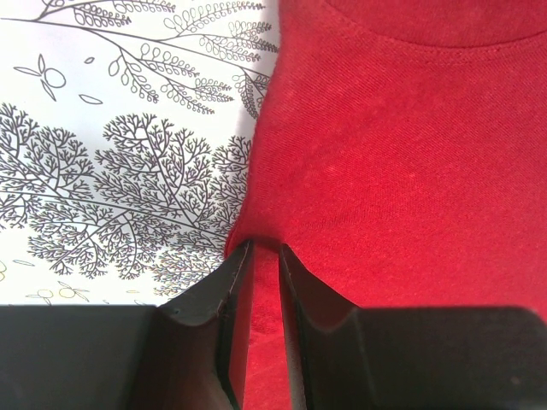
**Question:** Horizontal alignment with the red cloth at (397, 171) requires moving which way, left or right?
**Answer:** right

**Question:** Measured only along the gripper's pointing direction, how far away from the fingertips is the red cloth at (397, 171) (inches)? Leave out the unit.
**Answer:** 0.7

